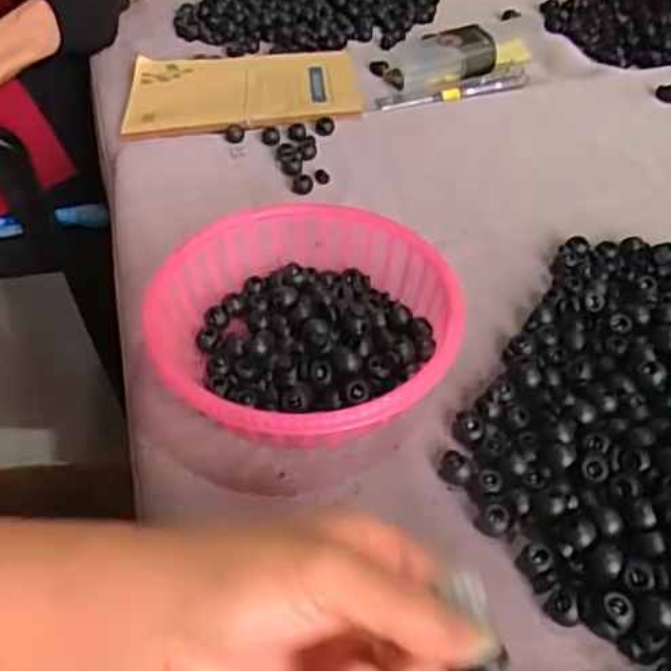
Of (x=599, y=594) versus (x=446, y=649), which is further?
(x=599, y=594)

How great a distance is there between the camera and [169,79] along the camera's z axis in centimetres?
71.8

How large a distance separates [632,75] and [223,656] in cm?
64.1

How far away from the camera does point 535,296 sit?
1.603 feet

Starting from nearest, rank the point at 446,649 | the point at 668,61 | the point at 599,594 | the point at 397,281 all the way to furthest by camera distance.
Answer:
the point at 446,649
the point at 599,594
the point at 397,281
the point at 668,61

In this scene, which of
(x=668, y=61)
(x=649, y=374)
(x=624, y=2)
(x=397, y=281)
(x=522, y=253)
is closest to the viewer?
(x=649, y=374)

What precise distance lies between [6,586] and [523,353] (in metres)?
0.297

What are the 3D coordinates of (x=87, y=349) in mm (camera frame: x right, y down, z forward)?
(-531, 30, 1592)

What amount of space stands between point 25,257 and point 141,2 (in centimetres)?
33.6

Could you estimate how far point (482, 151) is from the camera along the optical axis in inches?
24.40

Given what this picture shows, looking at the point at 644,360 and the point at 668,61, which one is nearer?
the point at 644,360

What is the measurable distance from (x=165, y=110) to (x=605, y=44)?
45.7cm

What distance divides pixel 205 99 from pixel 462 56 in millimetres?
250

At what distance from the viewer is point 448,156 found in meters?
0.617

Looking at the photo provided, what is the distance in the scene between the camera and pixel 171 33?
0.833 metres

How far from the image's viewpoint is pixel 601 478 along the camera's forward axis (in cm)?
37.0

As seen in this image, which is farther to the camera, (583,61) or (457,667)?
(583,61)

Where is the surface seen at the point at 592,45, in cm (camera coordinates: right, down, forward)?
(26.4, -29.9, 78.2)

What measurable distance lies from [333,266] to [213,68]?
1.134 feet

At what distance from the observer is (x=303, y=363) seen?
1.392 feet

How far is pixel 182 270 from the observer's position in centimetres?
44.3

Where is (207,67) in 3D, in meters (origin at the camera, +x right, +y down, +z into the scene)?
(-0.127, -0.266, 0.736)

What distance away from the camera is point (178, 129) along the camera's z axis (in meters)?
0.645
